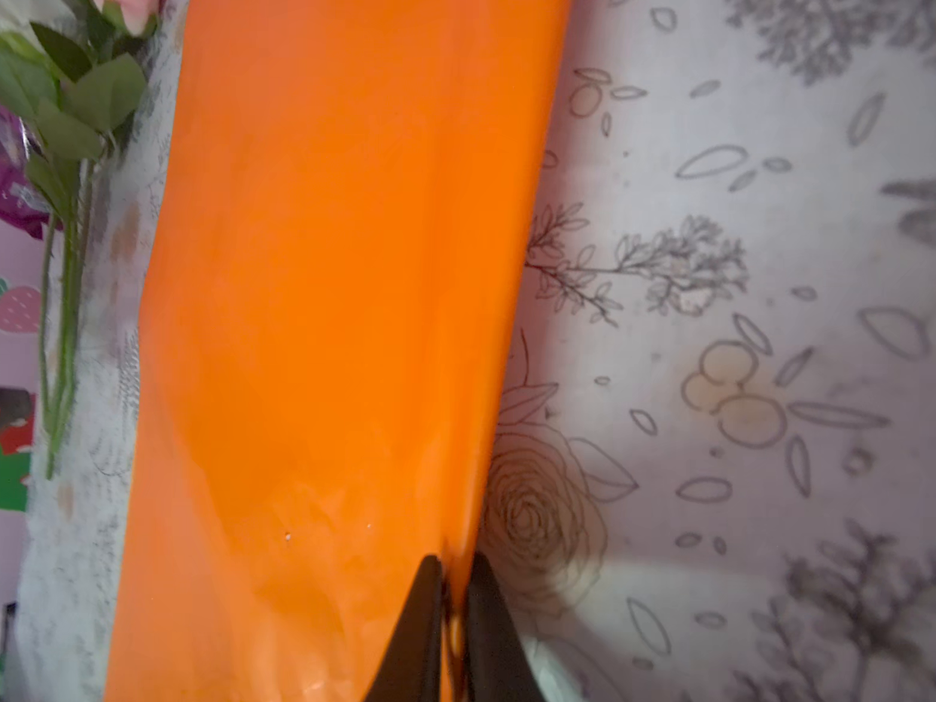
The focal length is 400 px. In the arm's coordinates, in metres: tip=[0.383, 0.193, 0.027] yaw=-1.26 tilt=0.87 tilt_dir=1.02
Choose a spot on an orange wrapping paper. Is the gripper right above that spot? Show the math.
Orange wrapping paper: at (362, 118)
Going straight down, the gripper lands at: (475, 566)
Offset right in the image: about -0.029 m
Offset up in the image: about 0.121 m
Image right, in the arm's axes = (cos(yaw), sin(yaw)) = (cos(-1.26), sin(-1.26)) = (0.306, -0.952)
Image up, in the arm's axes = (-sin(yaw), cos(yaw)) = (0.952, 0.306)
Move = offset right * image right + offset up * image up = -0.029 * (0.306, -0.952) + 0.121 * (0.952, 0.306) = (0.106, 0.065) m
New position = tip + move = (0.383, 0.193) + (0.106, 0.065) = (0.489, 0.258) m
Distance to move = sqrt(0.106^2 + 0.065^2) = 0.124 m
Lined up (within 0.02 m)? 0.124 >= 0.02, so no
